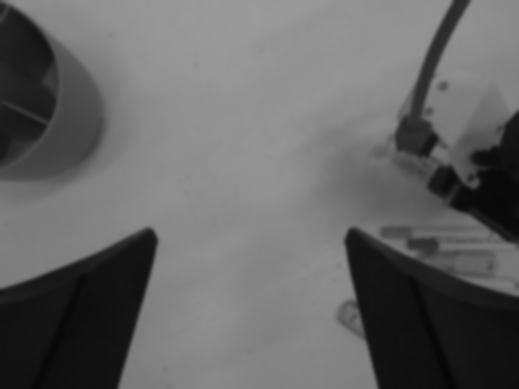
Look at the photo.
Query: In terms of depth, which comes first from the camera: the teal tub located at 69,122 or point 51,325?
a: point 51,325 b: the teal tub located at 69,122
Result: a
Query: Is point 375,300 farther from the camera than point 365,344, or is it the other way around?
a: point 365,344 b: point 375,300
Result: a
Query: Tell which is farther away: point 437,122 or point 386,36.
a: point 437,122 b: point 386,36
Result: b
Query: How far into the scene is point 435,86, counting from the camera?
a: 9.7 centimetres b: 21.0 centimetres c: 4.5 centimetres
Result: b
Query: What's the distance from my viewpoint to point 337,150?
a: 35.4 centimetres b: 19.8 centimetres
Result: a
